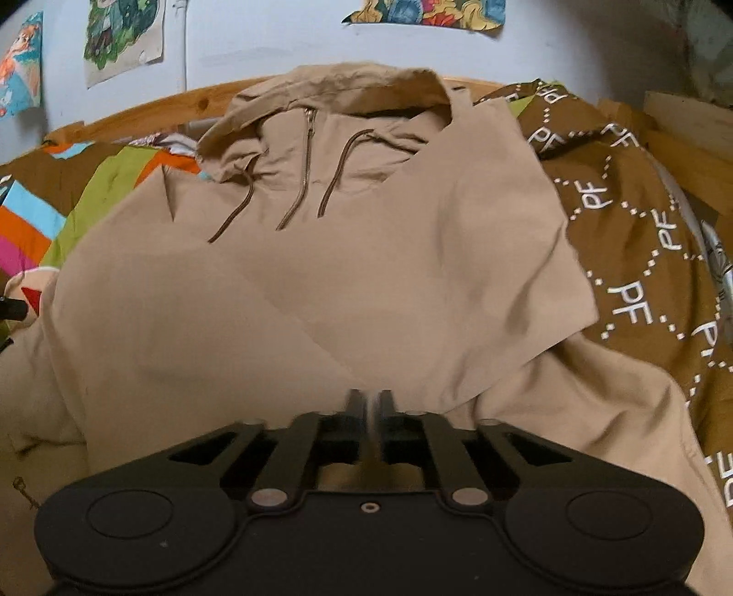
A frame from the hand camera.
(1) What's the range from the camera to the spot at pixel column 643, row 378? (Unit: cm) Answer in JSON.
Solution: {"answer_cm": 12.7}
(2) If you stretched a string from the tan hoodie at column 366, row 275 straight to the spot at pixel column 478, row 232, how long would it be? (Unit: cm) Answer in JSON.
Solution: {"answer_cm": 8.5}
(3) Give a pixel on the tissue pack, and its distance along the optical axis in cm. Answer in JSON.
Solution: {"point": null, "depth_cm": null}
(4) the depth at the spot at pixel column 561, row 435? (Unit: cm) Answer in JSON.
Solution: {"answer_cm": 14.4}
